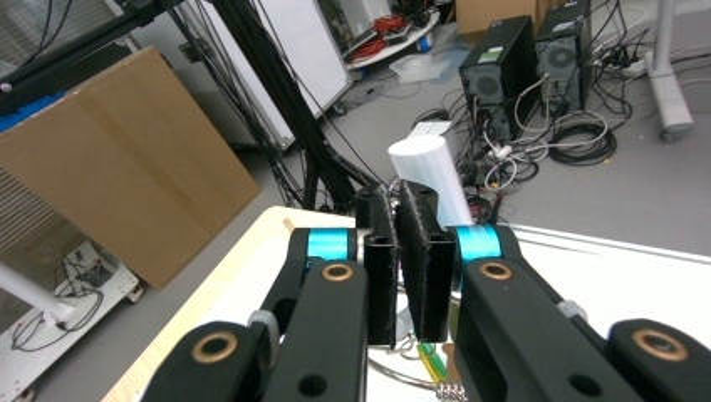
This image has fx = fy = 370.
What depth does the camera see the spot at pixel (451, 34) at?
Close to 2.58 metres.
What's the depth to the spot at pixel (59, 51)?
Its depth is about 0.89 metres.
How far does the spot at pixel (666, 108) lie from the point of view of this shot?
Depth: 1.20 metres.
